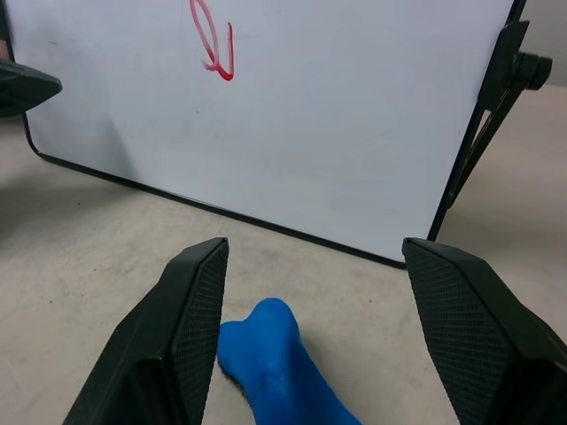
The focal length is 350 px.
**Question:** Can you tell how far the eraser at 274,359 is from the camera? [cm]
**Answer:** It's roughly 14 centimetres from the lens.

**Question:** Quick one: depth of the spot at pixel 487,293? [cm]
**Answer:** About 7 centimetres.

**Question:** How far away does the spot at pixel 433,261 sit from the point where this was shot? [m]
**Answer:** About 0.08 metres from the camera.

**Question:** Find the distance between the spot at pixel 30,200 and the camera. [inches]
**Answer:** It's about 10 inches away.

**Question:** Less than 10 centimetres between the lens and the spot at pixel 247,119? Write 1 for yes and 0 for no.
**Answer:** 0

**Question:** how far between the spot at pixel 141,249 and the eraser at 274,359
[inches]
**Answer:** approx 5 inches

